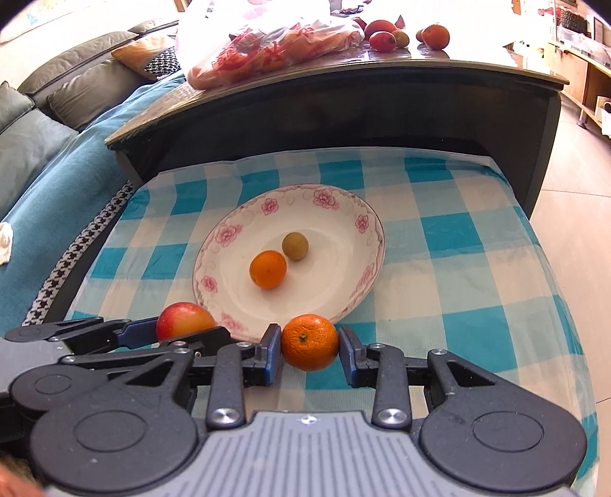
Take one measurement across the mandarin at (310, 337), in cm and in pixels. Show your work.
True size ≈ 2.9 cm
Endpoints: (310, 314), (310, 371)
Size in pixels = 371 − 314 = 57 px
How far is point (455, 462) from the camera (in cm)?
3.9
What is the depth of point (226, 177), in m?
0.382
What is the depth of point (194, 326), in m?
0.169
